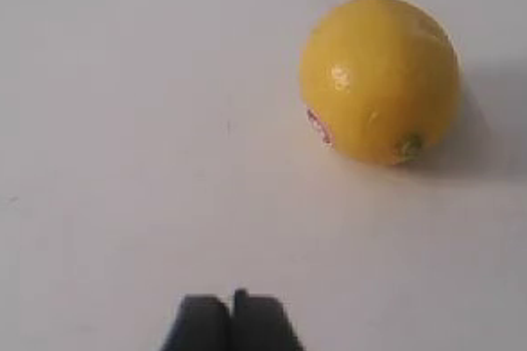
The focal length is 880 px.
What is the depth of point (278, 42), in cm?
38.4
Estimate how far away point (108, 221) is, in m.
0.311
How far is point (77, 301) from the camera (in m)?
0.285
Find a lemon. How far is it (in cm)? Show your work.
Position in the image: (377, 61)
Endpoints: (300, 80), (459, 80)
Apparent span = 459 - 300 = 159 px
Physical span ≈ 5.4 cm
Depth = focal length × physical span / apparent span = 880 × 5.4 / 159 = 29.9 cm
